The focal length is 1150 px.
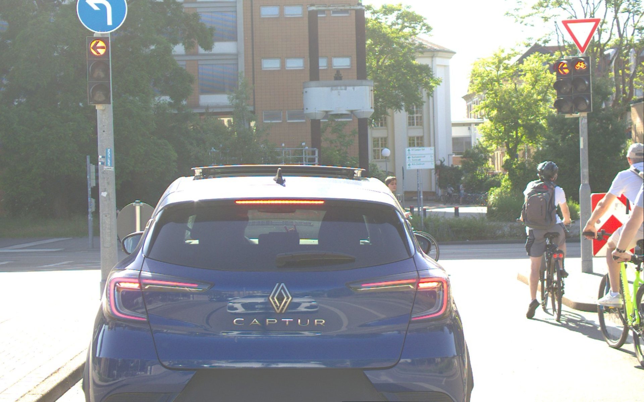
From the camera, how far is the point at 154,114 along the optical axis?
52.8 m

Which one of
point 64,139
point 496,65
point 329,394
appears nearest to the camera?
point 329,394

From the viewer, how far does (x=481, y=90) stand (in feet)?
259

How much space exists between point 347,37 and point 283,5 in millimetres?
4918

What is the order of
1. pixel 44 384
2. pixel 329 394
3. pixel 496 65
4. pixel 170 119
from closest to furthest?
pixel 329 394 < pixel 44 384 < pixel 170 119 < pixel 496 65

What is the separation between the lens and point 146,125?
52596 mm

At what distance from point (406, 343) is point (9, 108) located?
158 feet

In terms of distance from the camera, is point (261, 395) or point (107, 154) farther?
point (107, 154)

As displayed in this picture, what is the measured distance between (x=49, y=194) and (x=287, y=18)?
31.7 metres

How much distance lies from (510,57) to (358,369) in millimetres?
75367

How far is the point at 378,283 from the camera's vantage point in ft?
16.4

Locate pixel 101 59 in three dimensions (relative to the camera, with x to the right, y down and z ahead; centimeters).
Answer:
(-983, -617, 5178)

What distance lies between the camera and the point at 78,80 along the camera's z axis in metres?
53.2

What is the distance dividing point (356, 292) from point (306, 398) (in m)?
0.50

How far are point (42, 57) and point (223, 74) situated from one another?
28.7 metres

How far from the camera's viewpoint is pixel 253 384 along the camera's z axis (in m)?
4.82

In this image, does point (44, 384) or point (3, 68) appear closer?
point (44, 384)

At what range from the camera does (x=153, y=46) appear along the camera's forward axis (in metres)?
66.4

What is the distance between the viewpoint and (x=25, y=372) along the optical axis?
8587 mm

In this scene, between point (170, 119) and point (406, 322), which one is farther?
point (170, 119)

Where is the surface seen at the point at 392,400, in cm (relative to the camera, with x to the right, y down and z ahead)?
(31, 86, 486)

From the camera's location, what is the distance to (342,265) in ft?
16.1

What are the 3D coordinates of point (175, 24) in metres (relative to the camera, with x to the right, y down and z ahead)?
(-7.49, -8.87, 59.50)
